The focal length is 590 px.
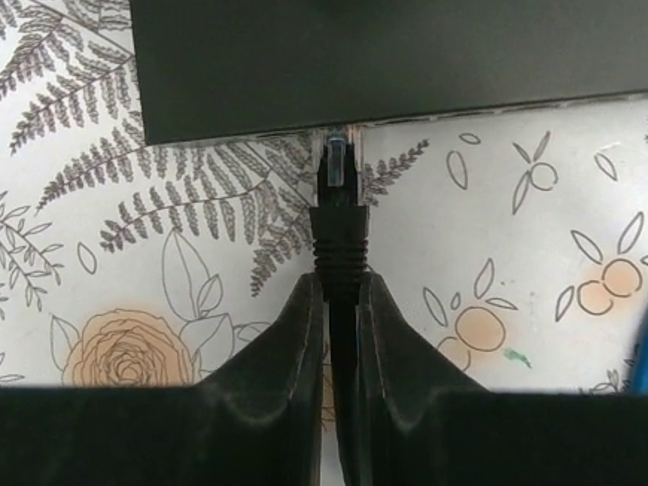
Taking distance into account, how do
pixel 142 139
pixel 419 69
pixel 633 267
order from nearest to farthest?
pixel 419 69 → pixel 633 267 → pixel 142 139

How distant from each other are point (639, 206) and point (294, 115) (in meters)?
0.09

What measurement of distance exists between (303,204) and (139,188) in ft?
0.15

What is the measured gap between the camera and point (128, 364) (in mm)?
171

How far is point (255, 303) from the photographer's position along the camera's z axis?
160 millimetres

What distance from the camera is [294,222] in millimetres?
155

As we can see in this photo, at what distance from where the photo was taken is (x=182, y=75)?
12.6 cm

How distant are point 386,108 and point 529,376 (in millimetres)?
79

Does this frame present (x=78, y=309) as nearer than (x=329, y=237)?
No

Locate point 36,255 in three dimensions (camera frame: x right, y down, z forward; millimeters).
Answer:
(-83, 3, 172)

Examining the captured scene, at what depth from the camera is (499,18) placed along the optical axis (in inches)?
4.51

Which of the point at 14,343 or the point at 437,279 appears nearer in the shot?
the point at 437,279

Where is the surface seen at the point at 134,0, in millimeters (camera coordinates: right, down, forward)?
(-41, -52, 125)

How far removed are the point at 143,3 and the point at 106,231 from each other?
2.65 inches

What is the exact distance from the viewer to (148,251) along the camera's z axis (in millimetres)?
164

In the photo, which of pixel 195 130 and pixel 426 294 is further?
pixel 426 294

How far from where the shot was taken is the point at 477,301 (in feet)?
0.49

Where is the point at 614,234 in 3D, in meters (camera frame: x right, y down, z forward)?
(0.071, -0.002, 0.140)

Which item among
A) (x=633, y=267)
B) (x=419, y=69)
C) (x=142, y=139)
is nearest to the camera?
(x=419, y=69)

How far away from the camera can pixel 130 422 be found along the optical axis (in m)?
0.03

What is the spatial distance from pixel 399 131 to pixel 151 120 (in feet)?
0.20

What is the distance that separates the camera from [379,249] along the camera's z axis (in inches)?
5.97

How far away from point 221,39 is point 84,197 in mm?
69
